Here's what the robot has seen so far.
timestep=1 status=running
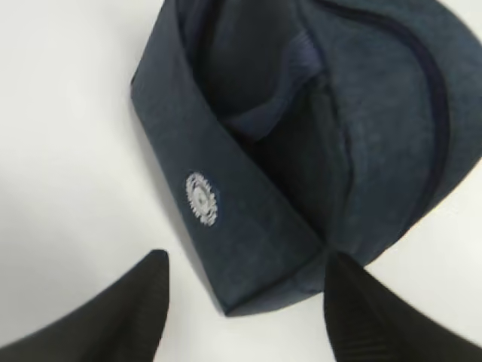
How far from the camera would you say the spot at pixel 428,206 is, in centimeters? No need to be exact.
17 cm
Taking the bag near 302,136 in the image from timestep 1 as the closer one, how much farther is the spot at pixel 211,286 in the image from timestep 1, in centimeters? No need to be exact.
10 cm
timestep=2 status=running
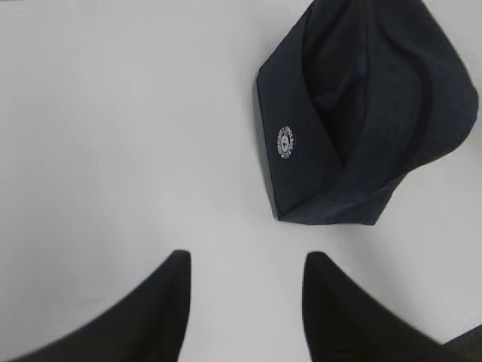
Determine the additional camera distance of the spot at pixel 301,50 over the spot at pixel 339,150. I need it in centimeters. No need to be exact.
6 cm
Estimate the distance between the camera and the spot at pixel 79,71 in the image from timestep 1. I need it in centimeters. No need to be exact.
35 cm
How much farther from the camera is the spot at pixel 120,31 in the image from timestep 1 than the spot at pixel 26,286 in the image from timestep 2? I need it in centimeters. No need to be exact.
6 cm
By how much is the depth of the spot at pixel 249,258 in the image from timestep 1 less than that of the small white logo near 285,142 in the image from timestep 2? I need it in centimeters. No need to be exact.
17 cm
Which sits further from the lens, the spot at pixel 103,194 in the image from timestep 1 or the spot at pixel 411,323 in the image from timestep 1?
the spot at pixel 103,194 in the image from timestep 1
